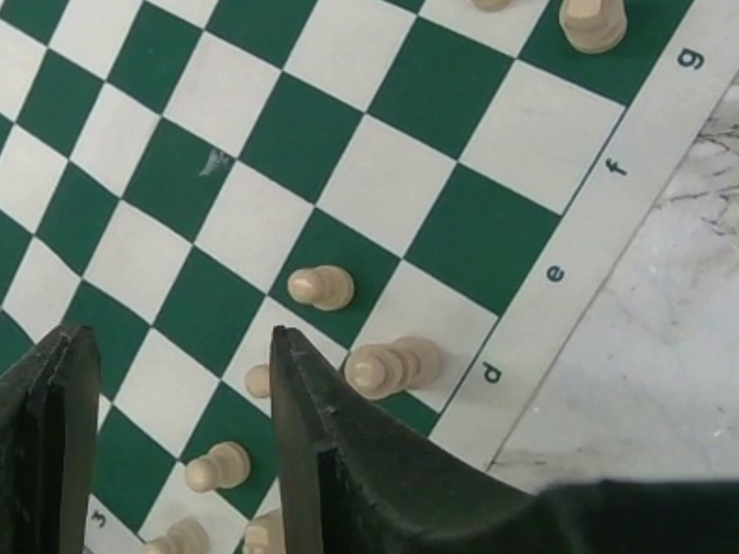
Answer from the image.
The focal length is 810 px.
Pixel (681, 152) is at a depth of 25.5 centimeters.
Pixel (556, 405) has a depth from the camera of 26.7 centimeters.
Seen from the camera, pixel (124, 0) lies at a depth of 32.0 centimeters.
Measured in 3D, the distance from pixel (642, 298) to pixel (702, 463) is 4.9 centimeters.
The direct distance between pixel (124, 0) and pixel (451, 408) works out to 20.6 centimeters.
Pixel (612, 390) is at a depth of 26.2 centimeters.
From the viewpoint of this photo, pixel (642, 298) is 25.9 centimeters away.
